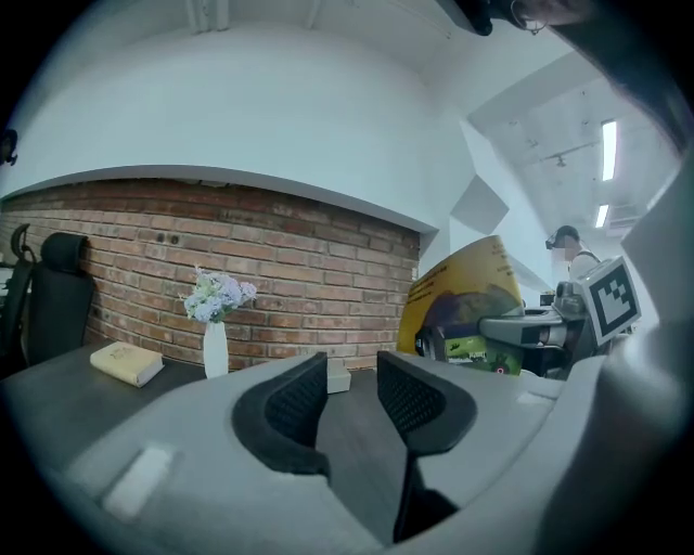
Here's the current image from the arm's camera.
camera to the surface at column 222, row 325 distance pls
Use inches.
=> 15 in
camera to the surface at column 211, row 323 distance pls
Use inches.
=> 14 in
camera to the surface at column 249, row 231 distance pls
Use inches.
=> 21 in
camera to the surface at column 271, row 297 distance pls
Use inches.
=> 22 in
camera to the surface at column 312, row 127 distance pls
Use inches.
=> 19 in
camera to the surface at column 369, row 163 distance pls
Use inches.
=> 22 in
